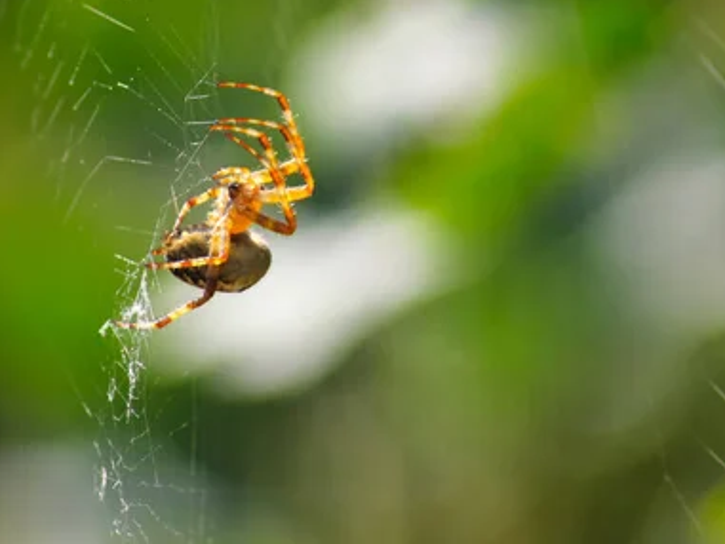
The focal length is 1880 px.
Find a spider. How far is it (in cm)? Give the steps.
Position in the image: (235, 213)
Opposite edges: (160, 328), (290, 105)
Span in pixels = √((290 - 160)² + (328 - 105)²) = 258 px
Actual span ≈ 2.4 cm
Distance = focal length × actual span / span in pixels = 1880 × 2.4 / 258 = 17.5 cm
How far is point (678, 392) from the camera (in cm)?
18.1
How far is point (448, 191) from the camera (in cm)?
15.5
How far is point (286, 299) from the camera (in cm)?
15.9
